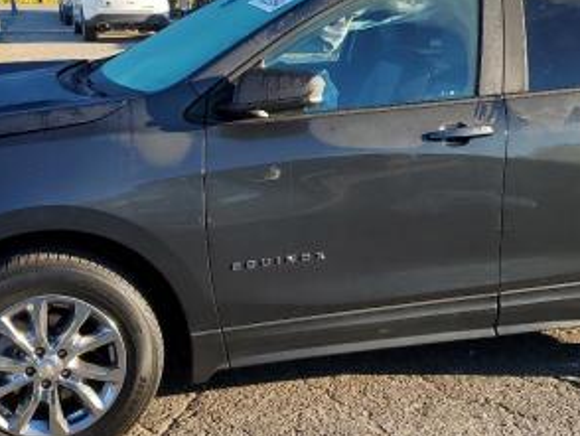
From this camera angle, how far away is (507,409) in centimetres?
395

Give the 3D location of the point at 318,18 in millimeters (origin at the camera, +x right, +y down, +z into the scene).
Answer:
(105, -728, 3741)

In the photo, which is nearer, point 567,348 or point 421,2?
point 421,2

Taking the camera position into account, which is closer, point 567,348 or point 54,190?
point 54,190

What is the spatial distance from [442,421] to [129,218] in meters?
1.41

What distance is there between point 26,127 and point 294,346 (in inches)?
48.0

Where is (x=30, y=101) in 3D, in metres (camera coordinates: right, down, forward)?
(-0.95, -0.43, 3.81)

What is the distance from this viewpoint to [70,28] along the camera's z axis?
31.9 meters

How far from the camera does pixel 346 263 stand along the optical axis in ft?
12.1

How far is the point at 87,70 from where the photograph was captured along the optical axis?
15.0 feet

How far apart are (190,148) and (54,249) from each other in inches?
22.4

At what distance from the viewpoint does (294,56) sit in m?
3.72

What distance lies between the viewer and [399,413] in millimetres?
3922

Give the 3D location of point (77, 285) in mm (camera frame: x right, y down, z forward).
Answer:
(-705, 223, 3446)

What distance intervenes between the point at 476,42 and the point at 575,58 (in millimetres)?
421

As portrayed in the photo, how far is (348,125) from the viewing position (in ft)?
12.0

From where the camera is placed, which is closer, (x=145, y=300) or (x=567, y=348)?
(x=145, y=300)

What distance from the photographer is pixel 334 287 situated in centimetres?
370

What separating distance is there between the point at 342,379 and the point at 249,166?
3.79 feet

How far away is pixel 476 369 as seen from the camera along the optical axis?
435 centimetres

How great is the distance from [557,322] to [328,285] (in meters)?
1.01
